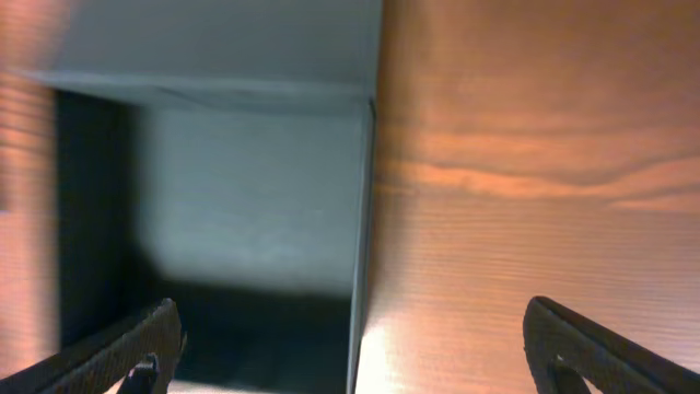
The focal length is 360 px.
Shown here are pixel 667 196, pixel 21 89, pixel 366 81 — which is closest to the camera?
pixel 366 81

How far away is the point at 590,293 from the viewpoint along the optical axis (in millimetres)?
259

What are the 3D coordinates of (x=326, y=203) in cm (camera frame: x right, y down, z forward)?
(-1.6, 0.6, 27.3)

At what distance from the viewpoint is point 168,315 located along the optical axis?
0.09 m

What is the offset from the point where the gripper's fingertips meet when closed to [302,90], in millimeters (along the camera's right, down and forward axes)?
(-23, -90, 93)

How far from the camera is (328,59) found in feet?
0.62

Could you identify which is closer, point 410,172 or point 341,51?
point 341,51

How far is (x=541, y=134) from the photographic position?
0.822 ft

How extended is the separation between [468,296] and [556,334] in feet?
0.67

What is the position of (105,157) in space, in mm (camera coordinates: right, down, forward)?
(-178, -28, 259)

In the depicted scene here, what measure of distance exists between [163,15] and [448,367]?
1.033 ft

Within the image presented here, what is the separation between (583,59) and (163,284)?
1.187 ft

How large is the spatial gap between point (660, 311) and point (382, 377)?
0.21 metres

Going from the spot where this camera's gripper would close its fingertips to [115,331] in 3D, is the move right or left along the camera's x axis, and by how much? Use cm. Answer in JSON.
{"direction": "left", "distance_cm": 5.0}

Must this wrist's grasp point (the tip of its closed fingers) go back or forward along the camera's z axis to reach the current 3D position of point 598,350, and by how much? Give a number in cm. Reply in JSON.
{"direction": "back", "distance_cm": 3.0}

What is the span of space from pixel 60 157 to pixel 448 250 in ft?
0.89

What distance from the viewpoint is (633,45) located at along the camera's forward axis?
238mm

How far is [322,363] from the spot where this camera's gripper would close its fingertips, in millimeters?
177

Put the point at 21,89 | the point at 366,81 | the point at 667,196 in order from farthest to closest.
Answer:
the point at 21,89
the point at 667,196
the point at 366,81

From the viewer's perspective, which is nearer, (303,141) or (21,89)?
(303,141)

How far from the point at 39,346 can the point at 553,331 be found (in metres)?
0.41

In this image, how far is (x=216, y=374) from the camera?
0.23 meters

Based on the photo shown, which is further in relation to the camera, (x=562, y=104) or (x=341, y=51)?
(x=562, y=104)

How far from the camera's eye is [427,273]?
271mm

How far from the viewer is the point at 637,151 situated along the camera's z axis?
9.64 inches

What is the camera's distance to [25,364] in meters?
0.32

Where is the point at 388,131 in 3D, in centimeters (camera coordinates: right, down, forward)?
(3.1, -4.7, 26.2)
